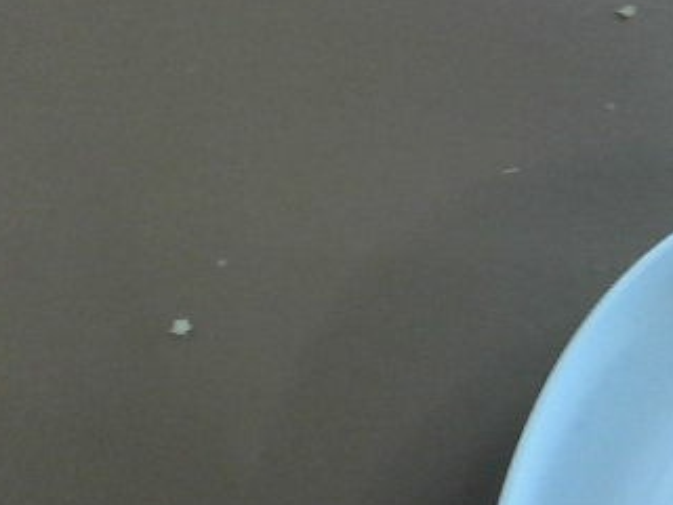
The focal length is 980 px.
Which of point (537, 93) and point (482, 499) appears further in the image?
point (537, 93)

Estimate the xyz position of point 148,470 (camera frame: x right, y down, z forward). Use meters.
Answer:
(-0.036, 0.042, 0.199)

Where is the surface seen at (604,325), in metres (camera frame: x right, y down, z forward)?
(0.051, 0.014, 0.186)

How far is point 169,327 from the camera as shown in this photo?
0.673 ft

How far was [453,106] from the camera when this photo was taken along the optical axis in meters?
0.224

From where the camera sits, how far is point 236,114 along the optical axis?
21.7 cm

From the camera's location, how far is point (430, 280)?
214mm

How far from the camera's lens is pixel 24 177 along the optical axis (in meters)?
0.208

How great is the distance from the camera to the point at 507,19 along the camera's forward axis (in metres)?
0.231

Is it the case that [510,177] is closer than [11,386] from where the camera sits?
No

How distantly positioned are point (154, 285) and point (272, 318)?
0.99 inches

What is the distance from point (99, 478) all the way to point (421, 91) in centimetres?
10.7

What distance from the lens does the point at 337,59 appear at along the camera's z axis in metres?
0.223

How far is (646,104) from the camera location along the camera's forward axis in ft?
0.758

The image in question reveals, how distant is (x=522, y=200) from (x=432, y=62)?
0.039 m

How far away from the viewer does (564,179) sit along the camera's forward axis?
0.224 meters

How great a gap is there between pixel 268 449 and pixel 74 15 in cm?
10.3

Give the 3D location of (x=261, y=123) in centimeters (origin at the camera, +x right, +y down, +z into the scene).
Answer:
(-1.7, -2.9, 21.7)

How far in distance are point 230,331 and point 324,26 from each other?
0.073 metres

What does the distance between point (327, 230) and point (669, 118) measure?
0.293 ft

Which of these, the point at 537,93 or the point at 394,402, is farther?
the point at 537,93
